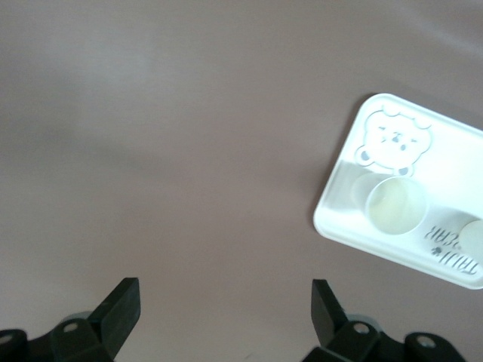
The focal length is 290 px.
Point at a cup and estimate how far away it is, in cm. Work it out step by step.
Position in the image: (393, 203)
Edge pixels: (354, 201), (427, 208)
Apparent span = sqrt((427 - 354)^2 + (208 - 201)^2) = 73 px
Actual span ≈ 9.7 cm
Depth = focal length * actual span / apparent span = 290 * 9.7 / 73 = 38.5 cm
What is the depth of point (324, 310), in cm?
12.4
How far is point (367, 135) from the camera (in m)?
0.41
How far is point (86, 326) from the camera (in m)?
0.11
